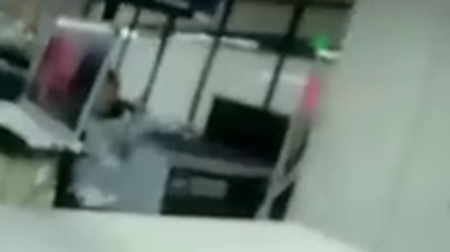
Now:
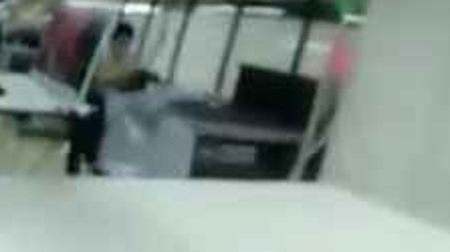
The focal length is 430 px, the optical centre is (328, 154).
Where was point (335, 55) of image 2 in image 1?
[308, 93]
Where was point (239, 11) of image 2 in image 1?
[215, 41]
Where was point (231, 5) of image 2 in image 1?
[207, 34]
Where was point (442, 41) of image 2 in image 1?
[413, 84]
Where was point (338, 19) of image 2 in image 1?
[312, 55]
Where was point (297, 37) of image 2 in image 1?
[271, 72]
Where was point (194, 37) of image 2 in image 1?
[170, 65]
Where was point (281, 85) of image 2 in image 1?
[253, 120]
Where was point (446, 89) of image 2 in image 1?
[415, 131]
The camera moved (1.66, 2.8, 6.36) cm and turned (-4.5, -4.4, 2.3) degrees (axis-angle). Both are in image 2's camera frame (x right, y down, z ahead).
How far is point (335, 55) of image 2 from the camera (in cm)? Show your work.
In image 1: (308, 93)
Lens distortion: small
Without the rotation = (308, 93) rotated by (4.5, 4.4, -2.3) degrees = (338, 58)
Shift in x = 338 - 335 = 3 px, too small to triangulate
Depth ≈ 301.0 cm
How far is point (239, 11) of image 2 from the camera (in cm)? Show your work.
In image 1: (215, 41)
Lens distortion: too large to triangulate
Depth ≈ 474.5 cm
